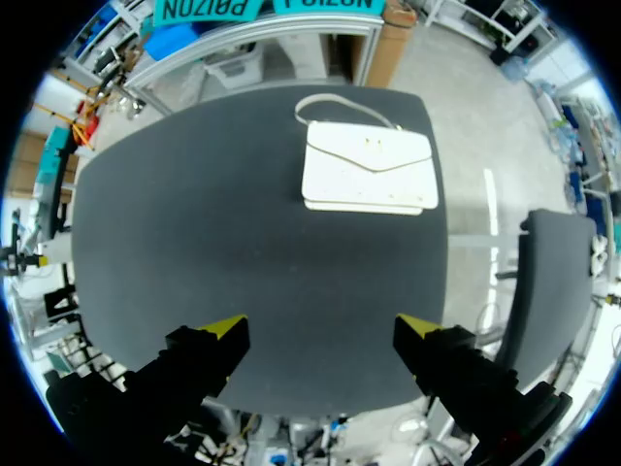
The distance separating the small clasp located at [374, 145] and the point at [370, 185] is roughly 6cm.
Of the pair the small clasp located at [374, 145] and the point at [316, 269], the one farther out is the point at [316, 269].
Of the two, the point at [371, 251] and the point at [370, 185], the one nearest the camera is the point at [370, 185].
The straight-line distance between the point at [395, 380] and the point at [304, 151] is 47cm.
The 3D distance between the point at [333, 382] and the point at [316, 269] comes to 23cm.
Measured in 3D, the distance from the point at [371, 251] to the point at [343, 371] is 23cm.
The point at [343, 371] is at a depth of 33cm.
